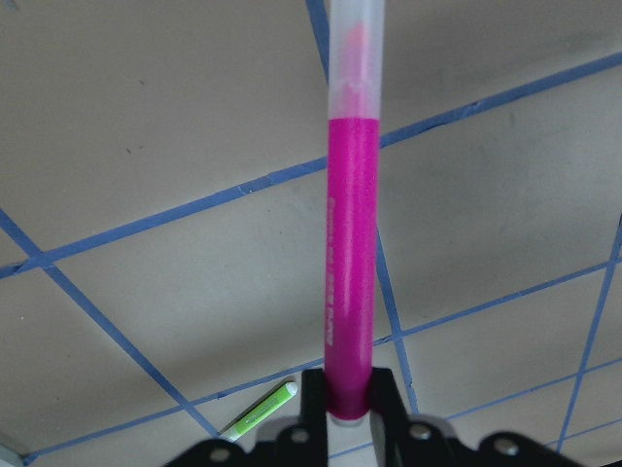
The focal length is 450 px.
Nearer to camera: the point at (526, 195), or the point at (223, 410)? the point at (526, 195)
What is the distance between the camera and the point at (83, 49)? 24.5 cm
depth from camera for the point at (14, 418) 44.5 cm
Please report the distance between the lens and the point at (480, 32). 28.3 cm
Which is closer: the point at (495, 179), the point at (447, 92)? the point at (447, 92)
